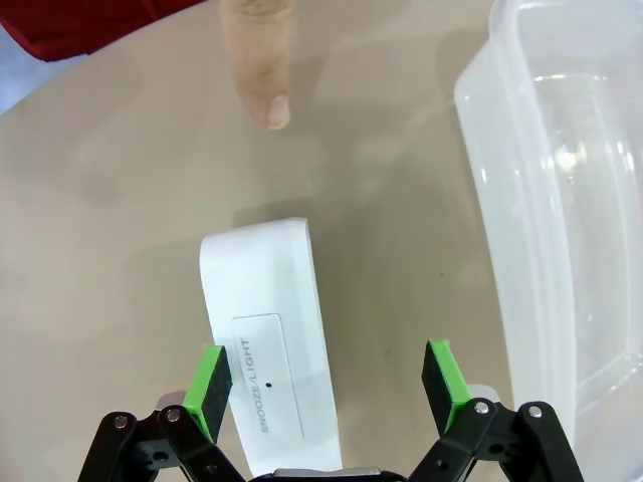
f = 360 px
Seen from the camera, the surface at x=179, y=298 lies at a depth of 22 centimeters.
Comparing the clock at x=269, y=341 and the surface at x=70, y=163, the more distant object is the surface at x=70, y=163.
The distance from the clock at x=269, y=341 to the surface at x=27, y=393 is 25 centimeters.
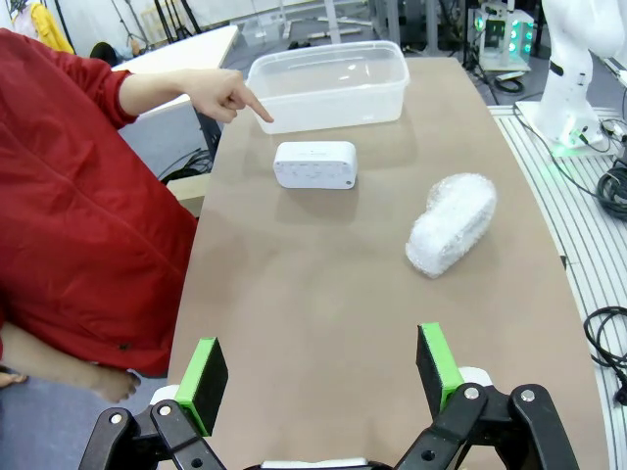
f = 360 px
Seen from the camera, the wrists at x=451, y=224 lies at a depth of 44 centimeters.
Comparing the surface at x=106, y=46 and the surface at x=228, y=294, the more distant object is the surface at x=106, y=46.
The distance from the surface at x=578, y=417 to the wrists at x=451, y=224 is 32 centimeters.
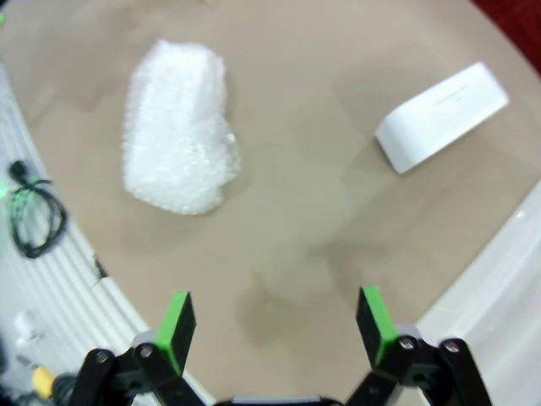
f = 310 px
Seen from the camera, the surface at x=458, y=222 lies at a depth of 29 centimeters.
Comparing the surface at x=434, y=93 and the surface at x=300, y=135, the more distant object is the surface at x=300, y=135.
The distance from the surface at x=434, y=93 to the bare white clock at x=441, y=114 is 2 centimeters.
